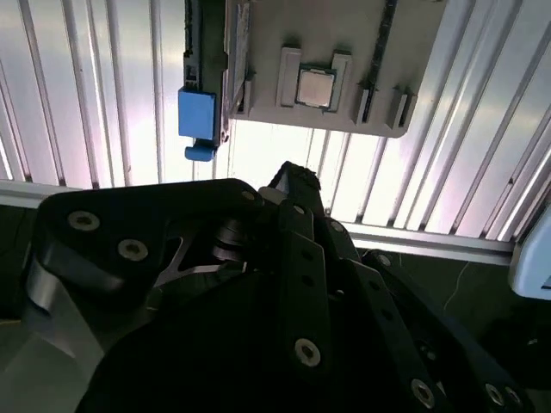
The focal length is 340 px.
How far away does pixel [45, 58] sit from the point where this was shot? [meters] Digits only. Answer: 0.334
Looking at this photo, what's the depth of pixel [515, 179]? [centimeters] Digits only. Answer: 38.5
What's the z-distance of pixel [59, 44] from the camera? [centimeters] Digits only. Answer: 32.7
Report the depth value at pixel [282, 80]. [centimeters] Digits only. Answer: 32.2
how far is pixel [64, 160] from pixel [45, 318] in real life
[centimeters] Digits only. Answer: 37.7
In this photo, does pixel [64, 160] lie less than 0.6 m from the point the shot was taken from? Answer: yes
